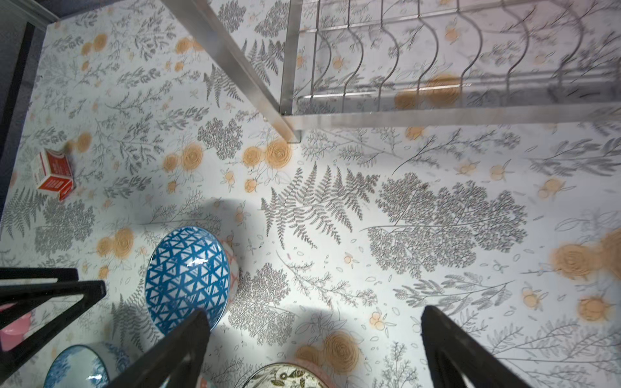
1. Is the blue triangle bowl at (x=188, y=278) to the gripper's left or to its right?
left
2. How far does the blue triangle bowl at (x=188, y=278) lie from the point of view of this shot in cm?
28
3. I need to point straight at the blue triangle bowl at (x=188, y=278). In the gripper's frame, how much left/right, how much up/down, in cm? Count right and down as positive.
-16, 13
